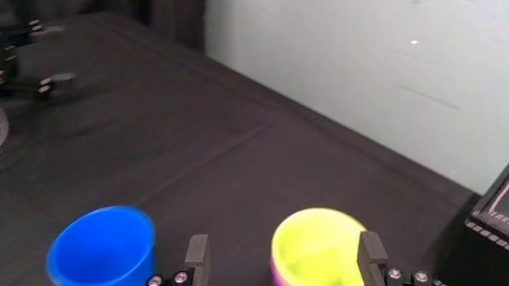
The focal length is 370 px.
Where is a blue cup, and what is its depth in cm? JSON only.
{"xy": [103, 267], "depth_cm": 28.1}
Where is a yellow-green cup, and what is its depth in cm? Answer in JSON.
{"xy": [318, 257], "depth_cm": 27.6}
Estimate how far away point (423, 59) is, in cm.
65.0
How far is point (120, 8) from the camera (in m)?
0.859
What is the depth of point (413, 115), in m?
0.708
